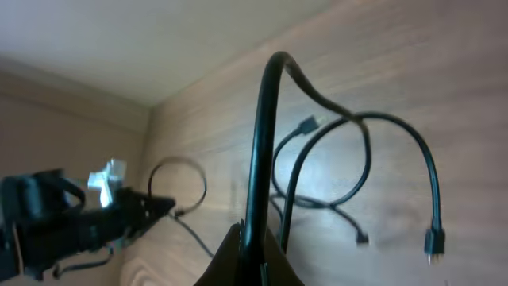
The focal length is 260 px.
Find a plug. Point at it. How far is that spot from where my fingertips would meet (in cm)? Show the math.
Where the fingertips would meet: pixel (250, 237), depth ~ 9.5 cm
Plug: pixel (434, 235), depth ~ 28.0 cm
Ahead = object depth - fingertip depth = 28.0 - 9.5 = 18.5 cm
Right of the fingertips ~ 20.2 cm
Down from the fingertips ~ 6.7 cm
Distance = sqrt(ahead**2 + right**2 + down**2) = sqrt(18.5**2 + 20.2**2 + 6.7**2) = 28.2 cm
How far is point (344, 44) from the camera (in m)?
0.43
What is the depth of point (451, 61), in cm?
31.2
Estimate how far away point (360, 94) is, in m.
0.39
